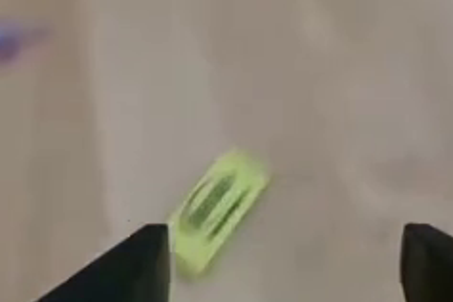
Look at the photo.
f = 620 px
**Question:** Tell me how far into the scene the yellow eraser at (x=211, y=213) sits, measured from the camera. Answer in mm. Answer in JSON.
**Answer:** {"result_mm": 214}

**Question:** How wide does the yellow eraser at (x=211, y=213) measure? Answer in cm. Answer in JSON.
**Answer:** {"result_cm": 1.9}

